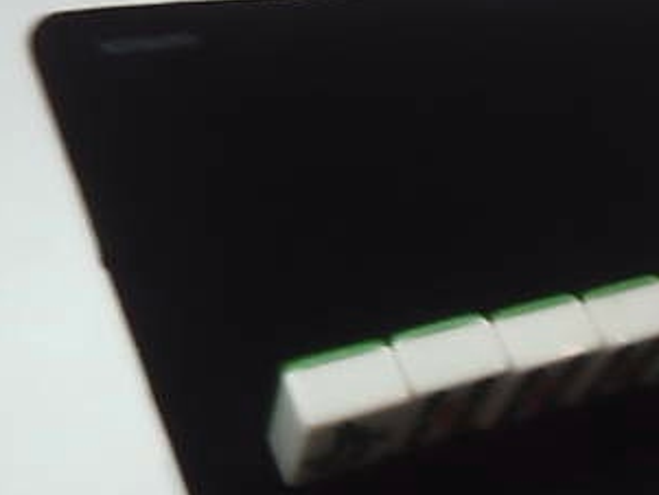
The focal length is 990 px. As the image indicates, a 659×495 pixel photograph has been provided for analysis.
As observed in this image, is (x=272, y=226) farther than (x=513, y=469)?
Yes

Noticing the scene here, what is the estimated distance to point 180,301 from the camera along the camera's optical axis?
336mm

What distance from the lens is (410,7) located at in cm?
44.5

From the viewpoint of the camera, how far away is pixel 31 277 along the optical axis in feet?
1.106

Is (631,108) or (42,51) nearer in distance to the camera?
(42,51)

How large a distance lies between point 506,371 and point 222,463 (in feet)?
0.297

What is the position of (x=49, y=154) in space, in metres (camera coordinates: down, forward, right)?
(-0.031, 0.368, -0.096)

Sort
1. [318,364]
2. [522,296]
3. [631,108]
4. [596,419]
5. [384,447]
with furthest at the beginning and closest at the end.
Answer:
[631,108]
[522,296]
[596,419]
[384,447]
[318,364]

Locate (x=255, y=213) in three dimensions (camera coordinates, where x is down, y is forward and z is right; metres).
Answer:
(-0.012, 0.363, -0.026)

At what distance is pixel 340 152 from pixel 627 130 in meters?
0.128

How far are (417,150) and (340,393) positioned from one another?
14.8 cm

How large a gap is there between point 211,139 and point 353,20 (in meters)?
0.094

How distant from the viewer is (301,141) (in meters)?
0.387

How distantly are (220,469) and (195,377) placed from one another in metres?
0.032

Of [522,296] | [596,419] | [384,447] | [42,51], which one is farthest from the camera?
[42,51]

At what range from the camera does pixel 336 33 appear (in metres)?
0.427

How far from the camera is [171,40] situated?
40.8 cm

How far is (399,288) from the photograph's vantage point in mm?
352

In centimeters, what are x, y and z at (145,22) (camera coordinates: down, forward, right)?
(-8.6, 41.2, -7.0)

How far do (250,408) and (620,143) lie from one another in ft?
0.664

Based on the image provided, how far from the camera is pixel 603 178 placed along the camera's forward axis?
0.400m

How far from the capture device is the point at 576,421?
0.329 metres

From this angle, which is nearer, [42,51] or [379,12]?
[42,51]
